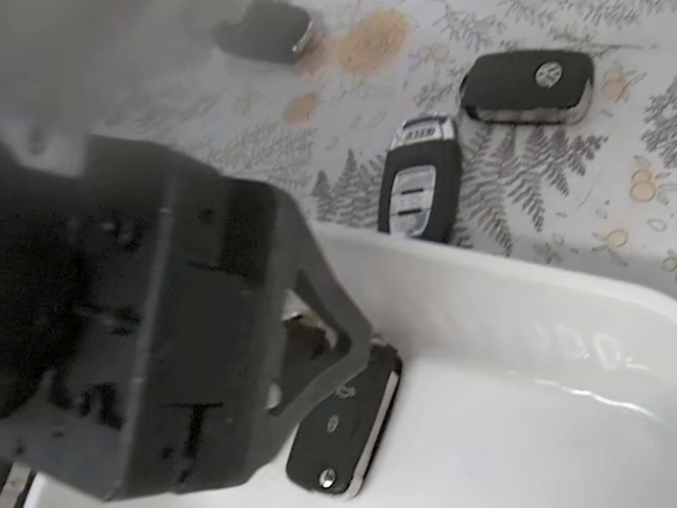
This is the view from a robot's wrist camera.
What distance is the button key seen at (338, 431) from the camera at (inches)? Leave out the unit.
10.5

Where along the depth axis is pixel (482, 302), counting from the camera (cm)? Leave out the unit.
23.5

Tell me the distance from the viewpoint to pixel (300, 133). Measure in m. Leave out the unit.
0.403

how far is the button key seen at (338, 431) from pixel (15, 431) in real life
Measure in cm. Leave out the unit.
13.6

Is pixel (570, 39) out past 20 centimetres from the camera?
yes

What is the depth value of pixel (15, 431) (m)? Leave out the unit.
0.153

